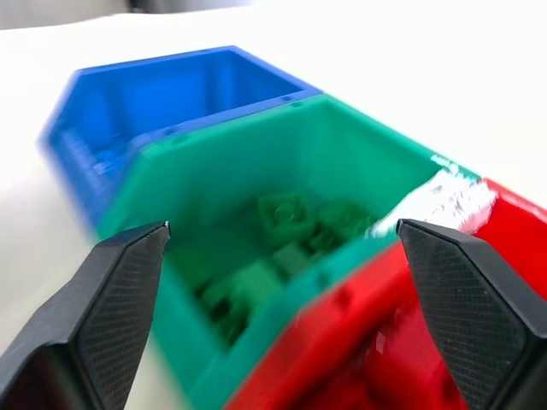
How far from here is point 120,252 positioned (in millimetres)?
72

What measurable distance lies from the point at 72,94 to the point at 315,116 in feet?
0.571

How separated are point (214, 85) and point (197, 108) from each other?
26mm

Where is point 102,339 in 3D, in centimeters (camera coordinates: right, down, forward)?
(-3.1, 2.5, 6.1)

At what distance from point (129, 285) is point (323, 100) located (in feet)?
0.633

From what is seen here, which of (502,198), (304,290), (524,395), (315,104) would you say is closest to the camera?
(524,395)

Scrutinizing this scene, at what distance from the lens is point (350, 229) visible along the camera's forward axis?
21.8 cm

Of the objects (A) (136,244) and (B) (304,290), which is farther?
(B) (304,290)

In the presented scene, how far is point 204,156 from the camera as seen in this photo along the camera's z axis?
0.621ft

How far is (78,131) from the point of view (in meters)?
0.253

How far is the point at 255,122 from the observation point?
20.1 cm

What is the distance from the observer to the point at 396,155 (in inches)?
8.24

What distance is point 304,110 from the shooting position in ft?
0.732

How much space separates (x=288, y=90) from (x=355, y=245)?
156mm

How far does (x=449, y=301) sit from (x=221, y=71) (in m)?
0.284

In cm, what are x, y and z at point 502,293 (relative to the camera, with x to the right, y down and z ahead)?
(4.3, 1.6, 6.2)

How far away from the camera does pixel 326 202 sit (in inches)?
9.83

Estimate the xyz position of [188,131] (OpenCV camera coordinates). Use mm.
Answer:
(-44, -40, 185)

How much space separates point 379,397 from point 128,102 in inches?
10.31

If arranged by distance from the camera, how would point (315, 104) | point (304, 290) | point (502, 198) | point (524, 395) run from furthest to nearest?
point (315, 104), point (502, 198), point (304, 290), point (524, 395)

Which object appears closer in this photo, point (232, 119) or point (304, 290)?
point (304, 290)

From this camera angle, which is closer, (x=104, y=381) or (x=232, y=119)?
(x=104, y=381)

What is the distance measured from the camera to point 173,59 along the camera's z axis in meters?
0.276
